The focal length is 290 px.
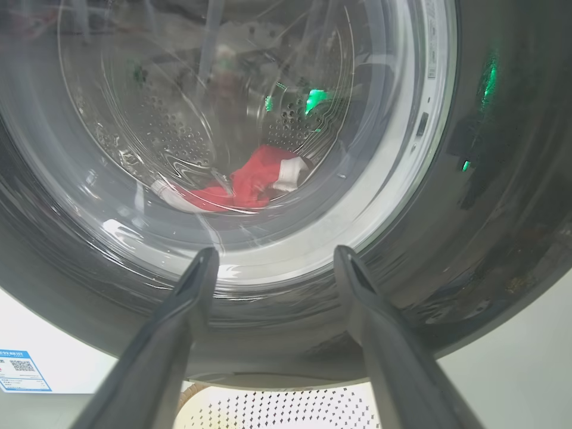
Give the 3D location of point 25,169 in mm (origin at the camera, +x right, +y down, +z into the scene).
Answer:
(-223, -39, 237)

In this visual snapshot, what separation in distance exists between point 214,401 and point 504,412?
55.9 cm

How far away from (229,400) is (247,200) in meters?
0.282

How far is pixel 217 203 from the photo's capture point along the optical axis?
13.93 inches

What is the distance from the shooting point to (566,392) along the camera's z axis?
1.940ft

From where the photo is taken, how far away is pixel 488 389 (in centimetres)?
57.3

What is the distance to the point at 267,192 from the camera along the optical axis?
0.359m

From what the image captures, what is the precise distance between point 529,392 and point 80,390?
0.849 meters

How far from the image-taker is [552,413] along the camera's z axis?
1.790 feet

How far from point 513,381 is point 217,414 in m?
0.626

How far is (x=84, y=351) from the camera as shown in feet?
1.212

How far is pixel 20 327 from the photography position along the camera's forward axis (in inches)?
13.11

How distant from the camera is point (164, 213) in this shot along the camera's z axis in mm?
326

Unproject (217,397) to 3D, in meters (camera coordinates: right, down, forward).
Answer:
(-0.092, 0.247, 0.375)

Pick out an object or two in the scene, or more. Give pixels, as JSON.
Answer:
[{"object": "steel drum", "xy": [174, 130]}]
